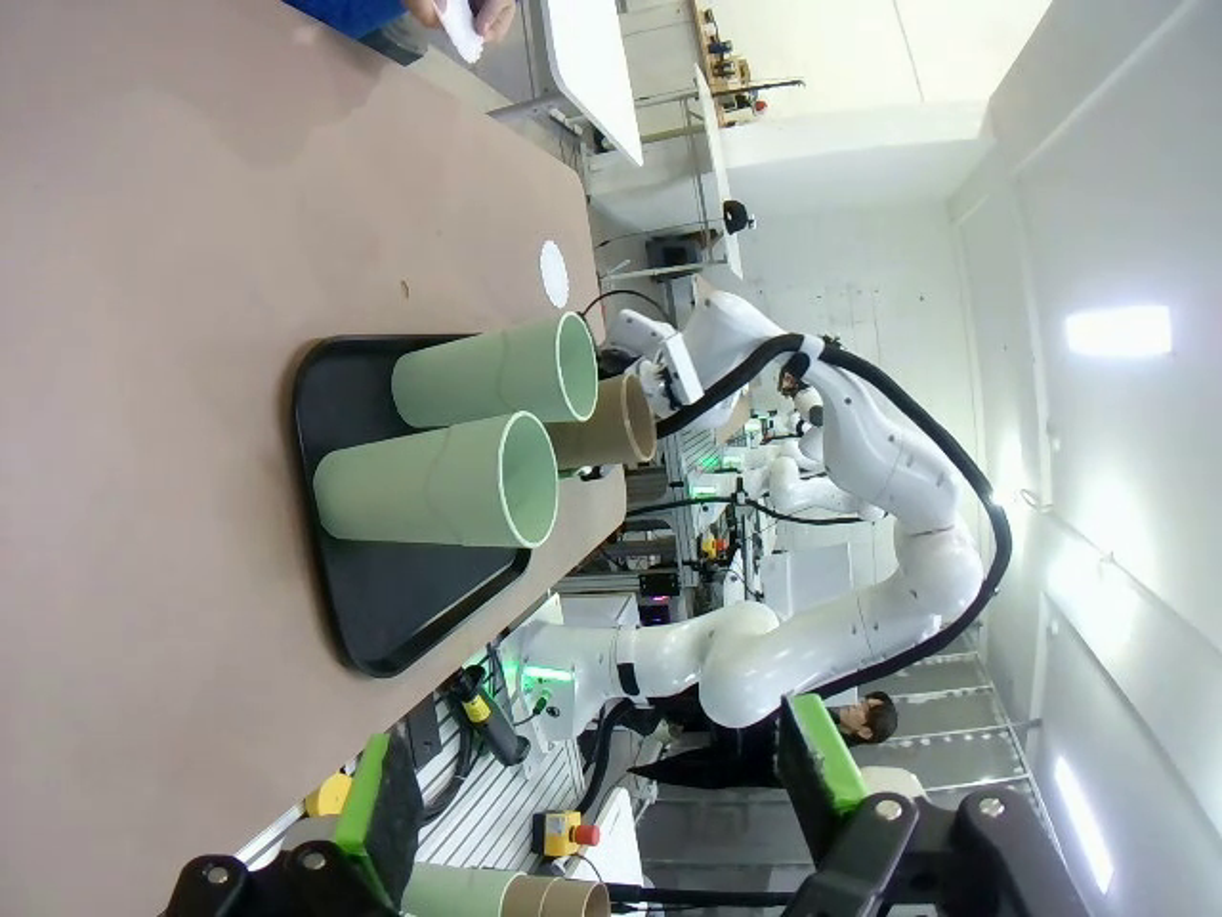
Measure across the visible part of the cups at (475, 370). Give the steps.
Physical span ≈ 17.3 cm
Edges: (391, 374), (597, 366)
Span in the image = √((597 - 391)² + (374 - 366)²) = 206 px
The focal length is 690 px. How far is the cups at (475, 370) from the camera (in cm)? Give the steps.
Depth = focal length · physical span / span in the image = 690 · 17.3 / 206 = 57.9 cm
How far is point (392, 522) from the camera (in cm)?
44.6
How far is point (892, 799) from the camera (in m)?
0.09
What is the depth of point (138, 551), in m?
0.32
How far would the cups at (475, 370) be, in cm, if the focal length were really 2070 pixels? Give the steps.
Depth = focal length · physical span / span in the image = 2070 · 17.3 / 206 = 173.8 cm
